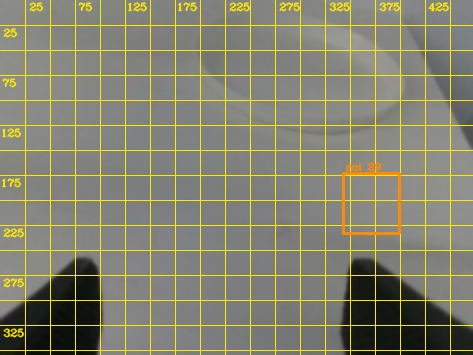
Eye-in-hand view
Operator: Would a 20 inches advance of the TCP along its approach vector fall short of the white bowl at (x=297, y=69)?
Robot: No.
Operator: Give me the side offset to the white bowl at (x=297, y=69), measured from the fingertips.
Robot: Right: 3.2 inches.
